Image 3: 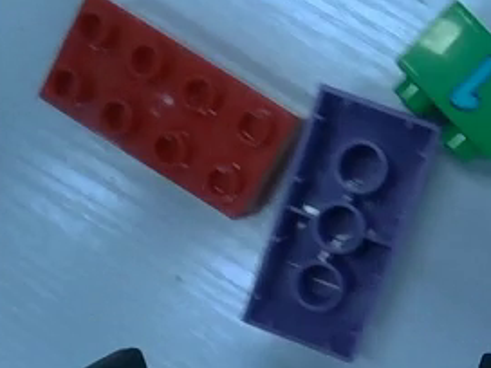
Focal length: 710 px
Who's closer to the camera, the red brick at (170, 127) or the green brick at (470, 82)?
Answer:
The green brick.
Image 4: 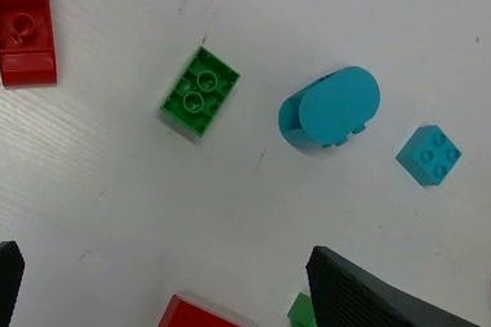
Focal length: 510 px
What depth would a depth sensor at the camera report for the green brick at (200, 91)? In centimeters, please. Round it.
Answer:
Approximately 31cm.
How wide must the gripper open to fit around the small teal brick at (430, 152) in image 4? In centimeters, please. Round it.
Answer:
Approximately 4cm.
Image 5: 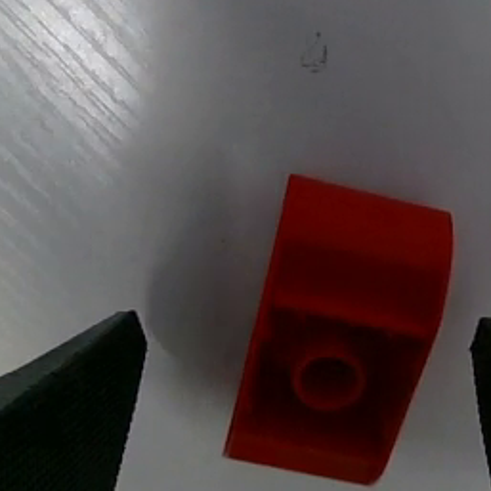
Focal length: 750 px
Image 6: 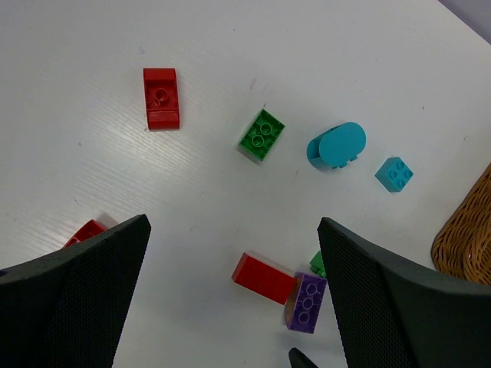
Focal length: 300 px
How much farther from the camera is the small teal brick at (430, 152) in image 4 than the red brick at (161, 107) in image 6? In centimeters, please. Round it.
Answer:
6cm.
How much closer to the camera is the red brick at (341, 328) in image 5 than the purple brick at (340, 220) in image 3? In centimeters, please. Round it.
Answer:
4cm.
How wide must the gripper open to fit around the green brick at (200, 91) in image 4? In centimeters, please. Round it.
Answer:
Approximately 3cm.
